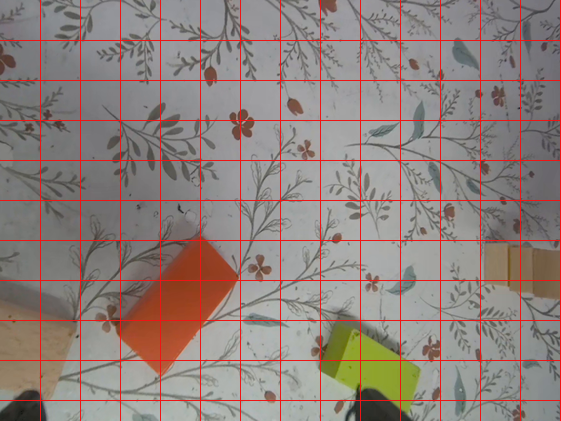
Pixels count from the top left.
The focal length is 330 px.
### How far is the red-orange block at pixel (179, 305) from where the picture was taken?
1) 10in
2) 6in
2)

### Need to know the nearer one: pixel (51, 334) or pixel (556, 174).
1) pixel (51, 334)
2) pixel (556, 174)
1)

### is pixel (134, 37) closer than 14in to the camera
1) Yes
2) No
1)

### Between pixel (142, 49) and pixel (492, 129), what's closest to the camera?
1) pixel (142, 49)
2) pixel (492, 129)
1)

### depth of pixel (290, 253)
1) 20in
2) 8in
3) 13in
2)

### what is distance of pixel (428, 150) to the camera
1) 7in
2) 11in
2)

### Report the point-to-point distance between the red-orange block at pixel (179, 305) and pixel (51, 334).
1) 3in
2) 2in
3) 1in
2)

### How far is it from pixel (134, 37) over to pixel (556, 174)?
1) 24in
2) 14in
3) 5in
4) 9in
2)

